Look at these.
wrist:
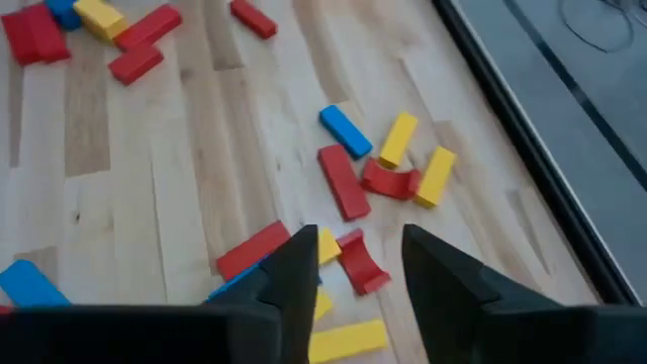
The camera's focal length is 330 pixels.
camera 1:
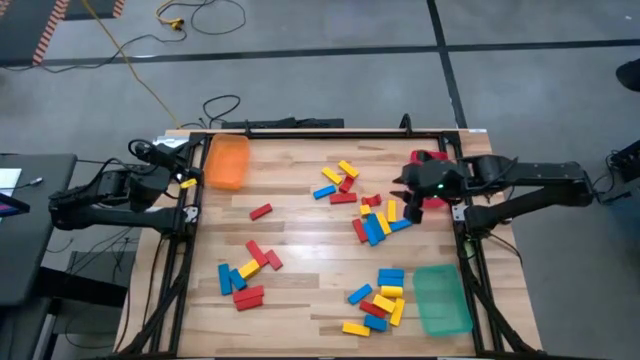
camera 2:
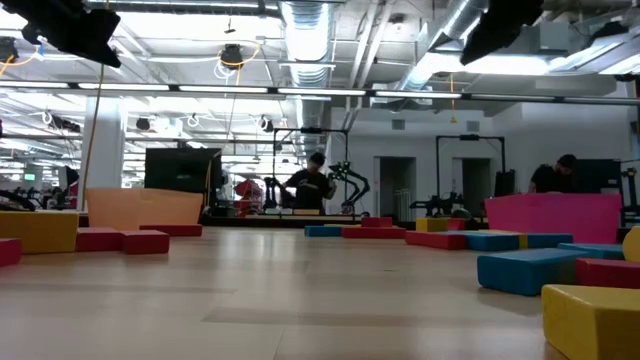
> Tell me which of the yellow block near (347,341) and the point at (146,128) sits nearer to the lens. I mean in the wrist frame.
The yellow block near (347,341)
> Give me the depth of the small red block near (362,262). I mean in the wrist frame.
Around 342 mm
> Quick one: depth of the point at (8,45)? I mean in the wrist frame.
Around 409 mm
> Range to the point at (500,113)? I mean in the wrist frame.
Around 449 mm
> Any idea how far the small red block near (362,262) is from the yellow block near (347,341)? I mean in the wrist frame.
Around 77 mm
